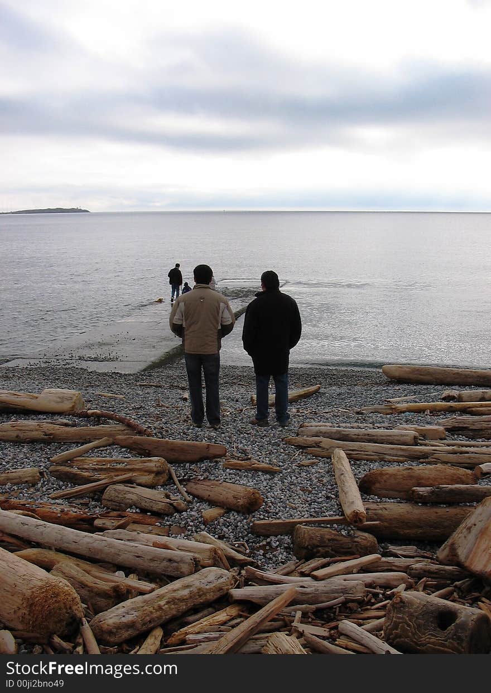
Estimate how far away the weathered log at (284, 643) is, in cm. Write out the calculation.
Edge pixels: (261, 650), (307, 650)
Real span ≈ 34.5 cm
Apparent span = 307 - 261 = 46 px
Focal length ≈ 530 px
Depth = focal length * real span / apparent span = 530 * 34.5 / 46 = 397.5 cm
